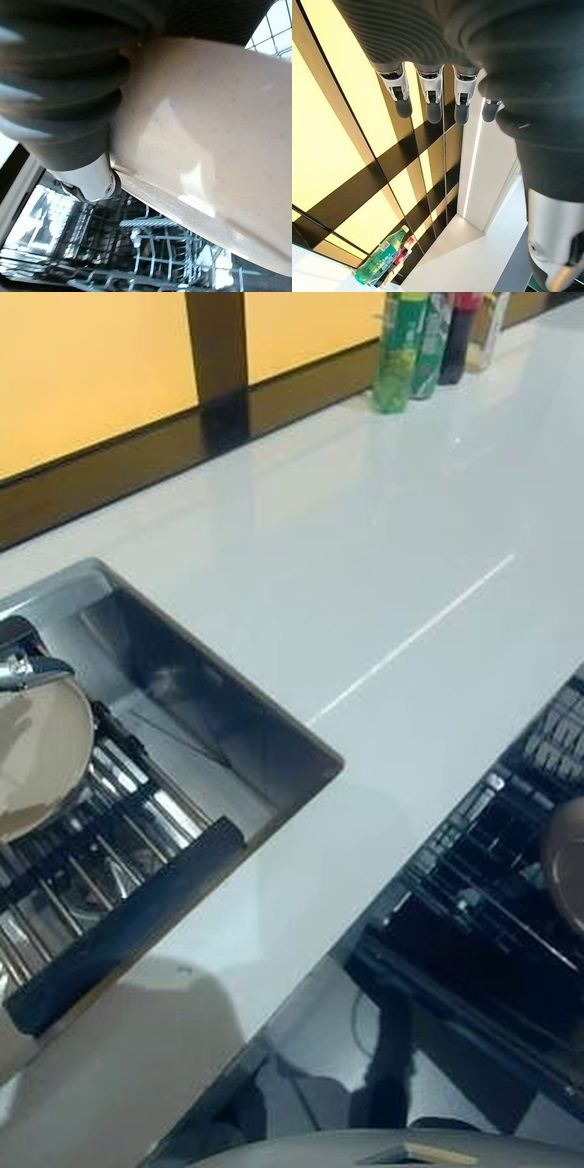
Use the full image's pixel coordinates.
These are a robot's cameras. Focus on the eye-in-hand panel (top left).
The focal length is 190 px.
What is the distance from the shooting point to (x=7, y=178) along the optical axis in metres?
0.17

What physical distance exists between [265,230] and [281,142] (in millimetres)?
31

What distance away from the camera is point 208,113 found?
6.2 centimetres

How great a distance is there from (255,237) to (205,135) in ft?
0.13

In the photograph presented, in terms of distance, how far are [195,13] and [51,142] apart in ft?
0.19

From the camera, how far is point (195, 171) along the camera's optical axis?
0.07 metres

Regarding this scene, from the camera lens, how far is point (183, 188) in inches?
2.94

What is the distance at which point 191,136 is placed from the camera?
0.07 metres

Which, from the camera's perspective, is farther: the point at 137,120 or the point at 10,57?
the point at 137,120

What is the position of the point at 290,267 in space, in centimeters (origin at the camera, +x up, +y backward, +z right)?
(-5.0, -7.6, 6.0)

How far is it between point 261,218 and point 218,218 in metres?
0.01

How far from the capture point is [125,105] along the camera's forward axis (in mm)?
75

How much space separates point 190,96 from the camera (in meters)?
0.06

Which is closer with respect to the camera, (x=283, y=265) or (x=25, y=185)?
(x=283, y=265)

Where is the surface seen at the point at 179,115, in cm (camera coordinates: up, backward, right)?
(1.0, -6.5, 1.1)

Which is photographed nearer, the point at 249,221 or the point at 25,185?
the point at 249,221

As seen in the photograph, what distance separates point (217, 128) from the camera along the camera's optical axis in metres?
0.06
